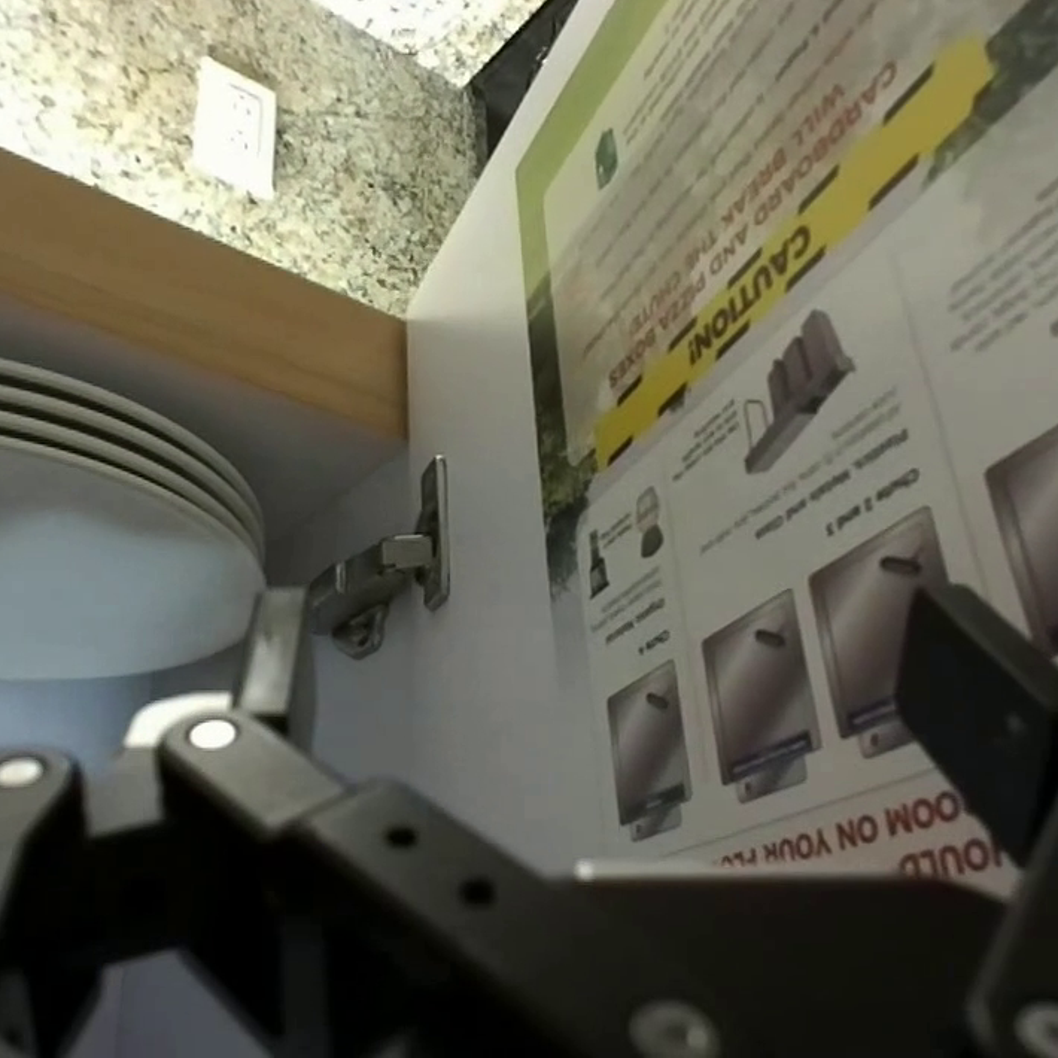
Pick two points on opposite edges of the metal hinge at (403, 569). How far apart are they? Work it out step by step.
True size ≈ 3.9 cm
Edge pixels: (376, 542), (440, 606)
Size in pixels = √((440 - 376)² + (606 - 542)²) = 91 px
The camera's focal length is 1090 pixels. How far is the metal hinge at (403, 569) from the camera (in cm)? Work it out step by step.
Distance from the camera = focal length · true size / size in pixels = 1090 · 3.9 / 91 = 46.7 cm
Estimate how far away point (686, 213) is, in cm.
32.1
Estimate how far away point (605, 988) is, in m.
0.072
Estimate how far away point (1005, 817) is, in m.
0.134
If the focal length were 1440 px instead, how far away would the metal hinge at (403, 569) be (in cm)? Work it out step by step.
Distance from the camera = focal length · true size / size in pixels = 1440 · 3.9 / 91 = 61.7 cm
